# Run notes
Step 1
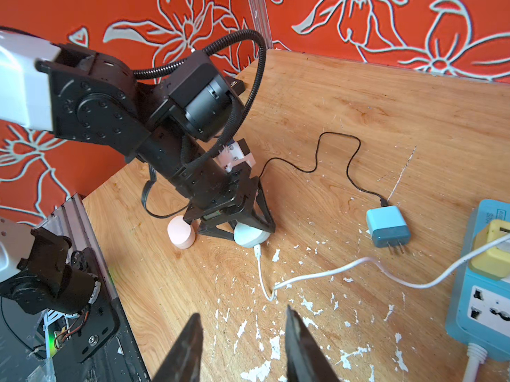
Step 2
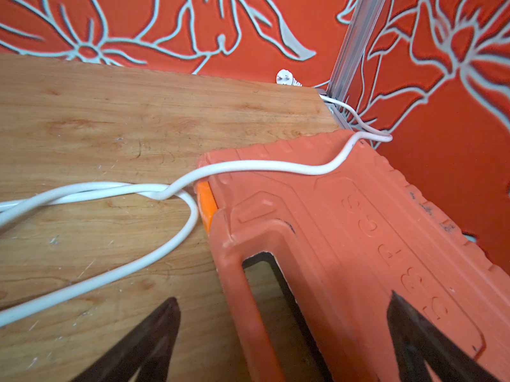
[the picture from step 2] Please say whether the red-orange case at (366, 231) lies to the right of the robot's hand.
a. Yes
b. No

a

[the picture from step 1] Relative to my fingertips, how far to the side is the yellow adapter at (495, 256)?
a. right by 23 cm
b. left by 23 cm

a

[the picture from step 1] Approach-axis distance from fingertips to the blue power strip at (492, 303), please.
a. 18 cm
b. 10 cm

b

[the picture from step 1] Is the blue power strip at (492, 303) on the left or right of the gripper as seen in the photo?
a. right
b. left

a

